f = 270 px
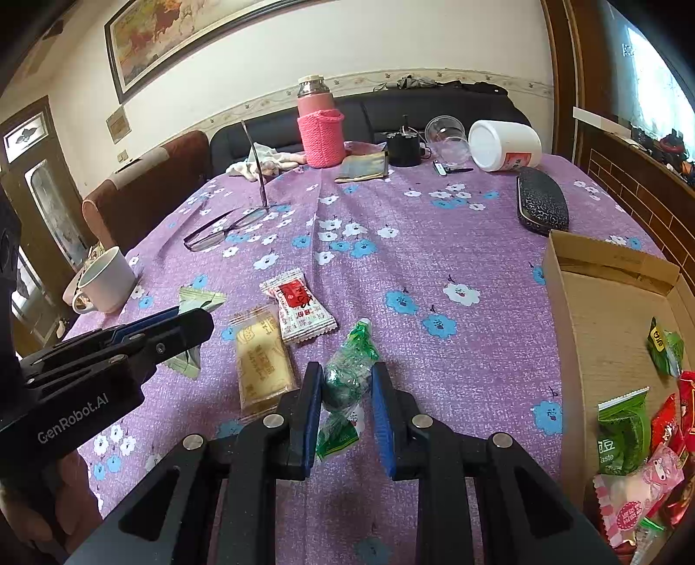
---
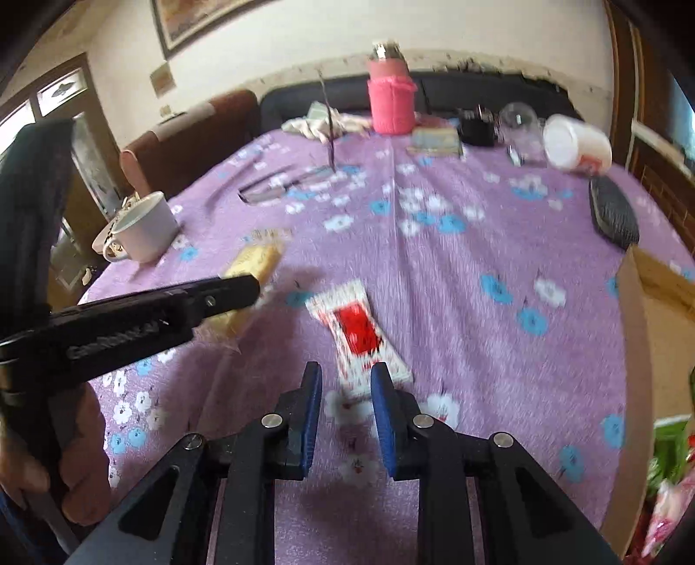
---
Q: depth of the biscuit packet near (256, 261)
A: 16.8 centimeters
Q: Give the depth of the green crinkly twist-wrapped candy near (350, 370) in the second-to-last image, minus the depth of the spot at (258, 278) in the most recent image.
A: -4.3 centimeters
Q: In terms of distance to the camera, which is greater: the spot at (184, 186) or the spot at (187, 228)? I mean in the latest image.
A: the spot at (184, 186)
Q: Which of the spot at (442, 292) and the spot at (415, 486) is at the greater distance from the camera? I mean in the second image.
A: the spot at (442, 292)
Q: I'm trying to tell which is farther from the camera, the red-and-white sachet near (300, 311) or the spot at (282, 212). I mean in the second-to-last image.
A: the spot at (282, 212)
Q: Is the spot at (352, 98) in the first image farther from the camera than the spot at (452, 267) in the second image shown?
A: yes
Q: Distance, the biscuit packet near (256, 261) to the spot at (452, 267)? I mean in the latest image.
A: 13.6 centimeters
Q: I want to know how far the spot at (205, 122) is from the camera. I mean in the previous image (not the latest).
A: 136.6 centimeters
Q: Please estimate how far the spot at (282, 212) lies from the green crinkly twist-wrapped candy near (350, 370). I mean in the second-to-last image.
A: 29.5 centimeters
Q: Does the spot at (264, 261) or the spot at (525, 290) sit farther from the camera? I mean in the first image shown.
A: the spot at (264, 261)
